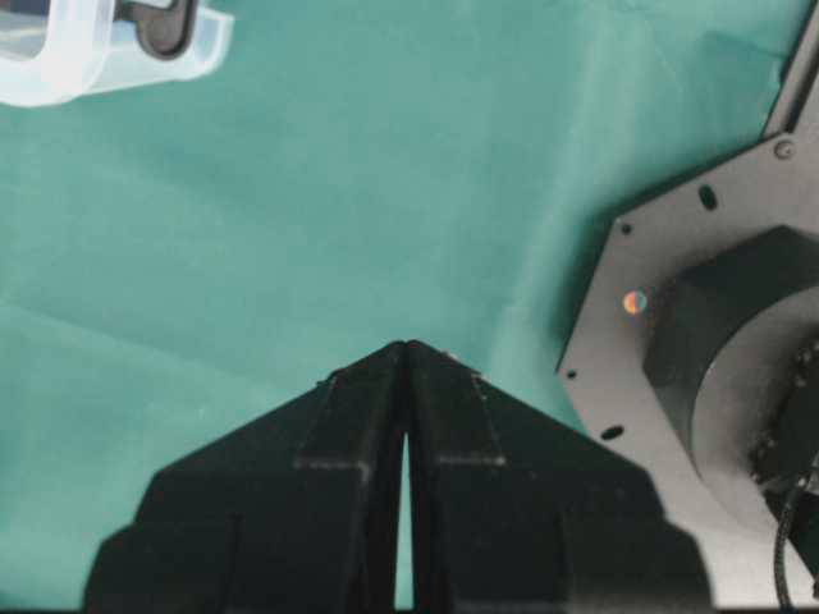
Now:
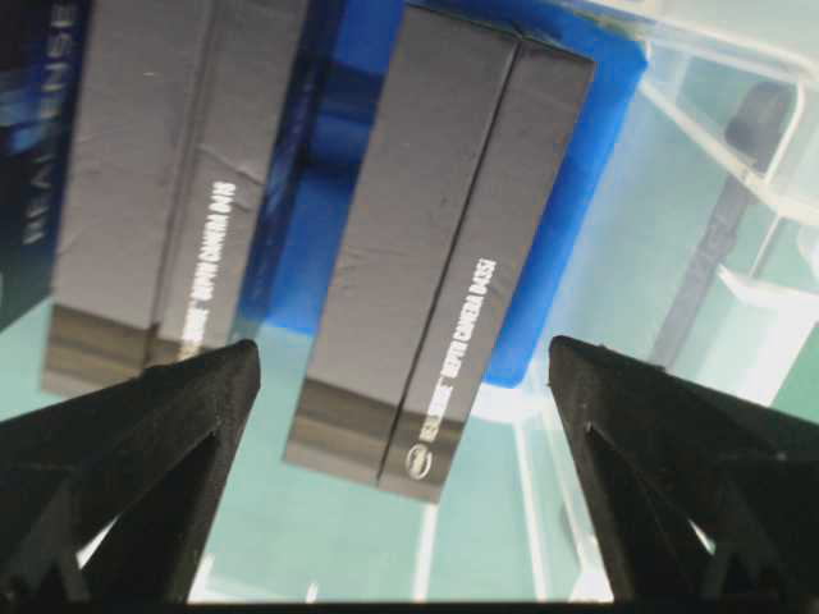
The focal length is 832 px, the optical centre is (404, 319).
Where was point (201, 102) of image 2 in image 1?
out of view
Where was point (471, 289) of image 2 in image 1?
out of view
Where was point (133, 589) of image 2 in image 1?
on the gripper
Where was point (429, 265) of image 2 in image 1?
out of view
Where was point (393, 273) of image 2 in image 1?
out of view
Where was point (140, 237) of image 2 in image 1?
out of view
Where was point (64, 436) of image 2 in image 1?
on the gripper
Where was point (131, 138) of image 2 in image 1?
out of view
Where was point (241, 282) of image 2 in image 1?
out of view
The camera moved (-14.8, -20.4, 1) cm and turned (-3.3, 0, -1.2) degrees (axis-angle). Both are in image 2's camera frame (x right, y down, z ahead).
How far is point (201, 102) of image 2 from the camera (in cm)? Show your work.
Match in image 1: out of view, so can't triangulate
Depth by eye ≈ 22.8 cm
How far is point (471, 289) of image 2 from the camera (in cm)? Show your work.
Match in image 1: out of view, so can't triangulate
Depth by eye ≈ 24.0 cm
